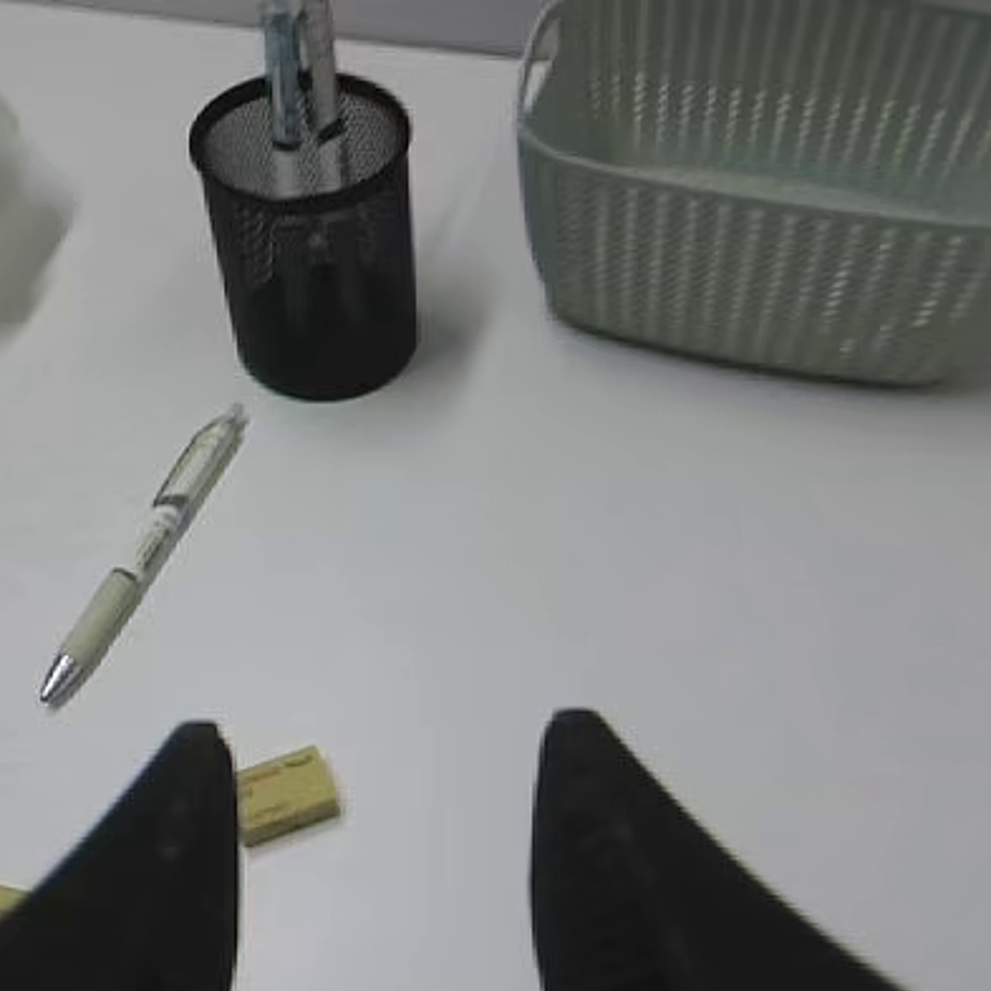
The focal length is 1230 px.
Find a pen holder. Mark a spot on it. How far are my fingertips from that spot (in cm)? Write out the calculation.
Where the fingertips would meet: at (388, 820), depth: about 12.1 cm
Pen holder: at (313, 220), depth: about 42.3 cm
Forward = object depth - fingertip depth = 42.3 - 12.1 = 30.2 cm
Right of the fingertips: about -2.8 cm
Down from the fingertips: about -14.1 cm
Distance = sqrt(forward^2 + right^2 + down^2) = sqrt(30.2^2 + (-2.8)^2 + (-14.1)^2) = 33.4 cm
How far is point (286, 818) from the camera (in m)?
0.368
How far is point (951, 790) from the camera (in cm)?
37.2
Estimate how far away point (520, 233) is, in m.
0.541
